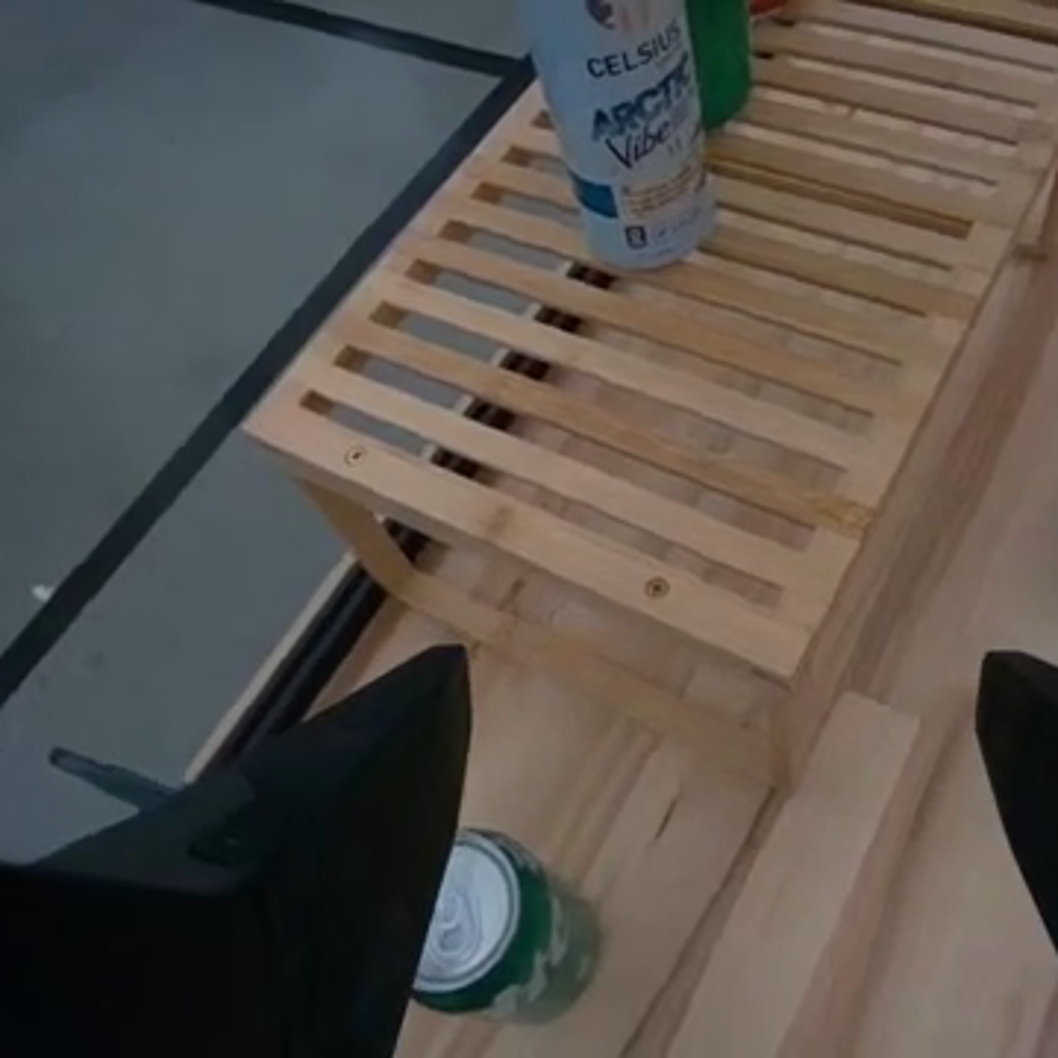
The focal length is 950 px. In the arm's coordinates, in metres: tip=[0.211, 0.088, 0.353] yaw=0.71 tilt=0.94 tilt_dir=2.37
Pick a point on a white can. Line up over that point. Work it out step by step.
White can: at (612, 57)
Where the gripper would land: (790, 1038)
Offset right in the picture ~ -0.035 m
Offset up in the picture ~ 0.263 m
Picture right, in the arm's axes = (cos(yaw), sin(yaw)) = (cos(0.71), sin(0.71)) = (0.758, 0.652)
Picture up, in the arm's axes = (-sin(yaw), cos(yaw)) = (-0.652, 0.758)
Move = offset right * picture right + offset up * picture up = -0.035 * (0.758, 0.652) + 0.263 * (-0.652, 0.758) = (-0.198, 0.177) m
Target = tip + move = (0.211, 0.088) + (-0.198, 0.177) = (0.013, 0.265) m
Distance to move = sqrt((-0.198)**2 + 0.177**2) = 0.266 m
Lined up before the move (within 0.02 m)? 0.266 >= 0.02, so no
